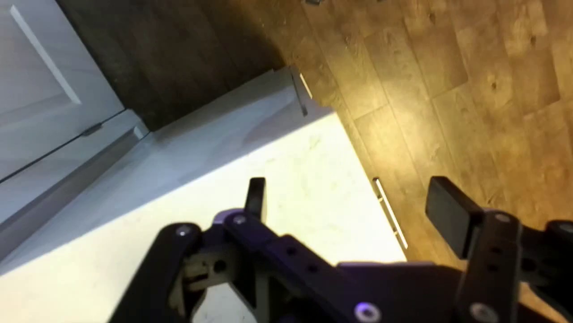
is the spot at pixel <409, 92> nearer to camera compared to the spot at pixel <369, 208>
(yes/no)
No.
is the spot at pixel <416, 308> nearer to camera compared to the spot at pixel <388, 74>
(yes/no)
Yes.
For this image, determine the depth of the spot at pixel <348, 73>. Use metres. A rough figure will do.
I'd estimate 1.3 m.
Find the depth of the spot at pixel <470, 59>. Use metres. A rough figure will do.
Approximately 1.3 m.
